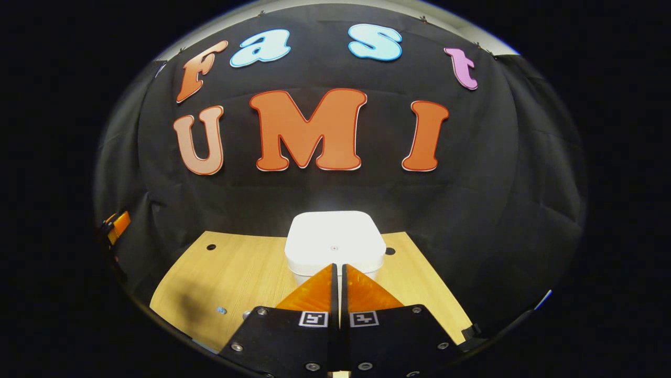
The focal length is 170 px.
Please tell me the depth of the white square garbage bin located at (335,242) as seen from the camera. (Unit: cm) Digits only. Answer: 31.0
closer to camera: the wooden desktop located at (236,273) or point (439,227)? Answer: wooden desktop located at (236,273)
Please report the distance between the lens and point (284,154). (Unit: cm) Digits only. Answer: 50.5
